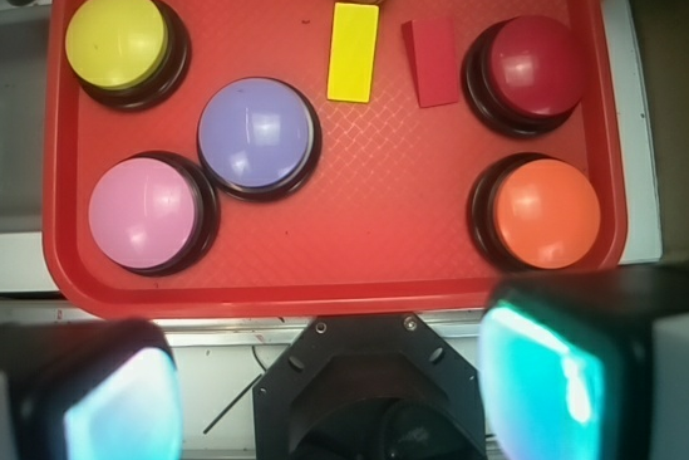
Would pushing the yellow button at <122, 40> to the left, as seen from the camera, move it toward the small yellow wedge block at <354, 52>?
A: yes
B: no
Answer: B
Suppose something hits the yellow button at <122, 40> on the side next to the red wedge. Does the yellow button at <122, 40> move right or left in the image?
A: right
B: left
Answer: B
